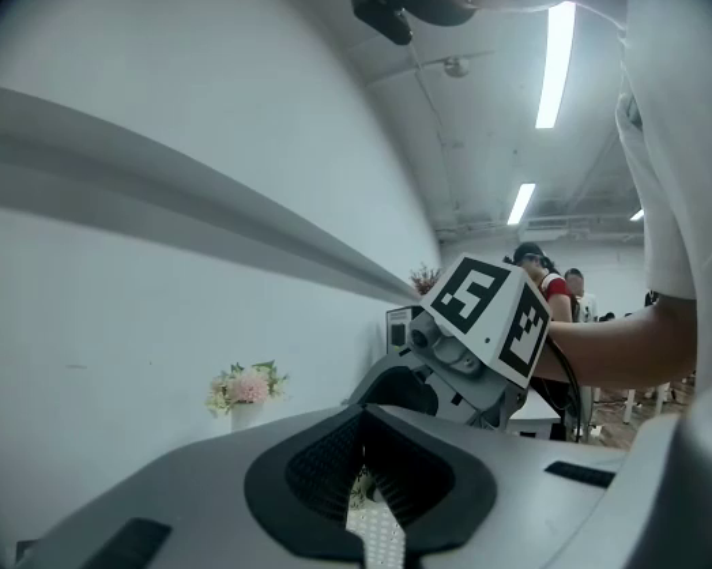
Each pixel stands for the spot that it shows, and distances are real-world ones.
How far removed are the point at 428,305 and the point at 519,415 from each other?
94.2 centimetres

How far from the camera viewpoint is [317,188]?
753 mm

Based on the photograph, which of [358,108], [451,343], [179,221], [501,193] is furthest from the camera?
[501,193]

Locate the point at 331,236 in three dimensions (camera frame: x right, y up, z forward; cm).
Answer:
(-9.8, 19.4, 81.5)

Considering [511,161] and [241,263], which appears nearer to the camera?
[241,263]

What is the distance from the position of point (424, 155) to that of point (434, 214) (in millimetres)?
1428

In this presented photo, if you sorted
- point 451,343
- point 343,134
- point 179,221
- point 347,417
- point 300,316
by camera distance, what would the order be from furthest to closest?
1. point 343,134
2. point 300,316
3. point 179,221
4. point 451,343
5. point 347,417

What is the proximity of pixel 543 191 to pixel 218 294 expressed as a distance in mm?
4388

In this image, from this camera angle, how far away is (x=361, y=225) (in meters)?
1.044

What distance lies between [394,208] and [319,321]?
1.129 metres

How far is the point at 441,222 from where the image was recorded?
12.468 ft

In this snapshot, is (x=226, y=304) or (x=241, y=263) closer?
(x=226, y=304)

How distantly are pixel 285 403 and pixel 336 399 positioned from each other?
1.160 ft

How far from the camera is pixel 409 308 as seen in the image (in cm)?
109.3

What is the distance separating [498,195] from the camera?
293.2 cm

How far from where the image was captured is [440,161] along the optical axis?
7.750 ft

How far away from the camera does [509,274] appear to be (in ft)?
0.358

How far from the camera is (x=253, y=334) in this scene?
2.080 ft

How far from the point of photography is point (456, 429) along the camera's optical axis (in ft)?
0.238

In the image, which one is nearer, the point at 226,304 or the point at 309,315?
the point at 226,304

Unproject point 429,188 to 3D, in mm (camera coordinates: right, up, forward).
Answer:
(1102, 1477, 2900)

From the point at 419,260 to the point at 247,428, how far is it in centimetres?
223.2

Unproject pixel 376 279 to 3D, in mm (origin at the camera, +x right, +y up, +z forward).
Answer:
(152, 36, 1529)
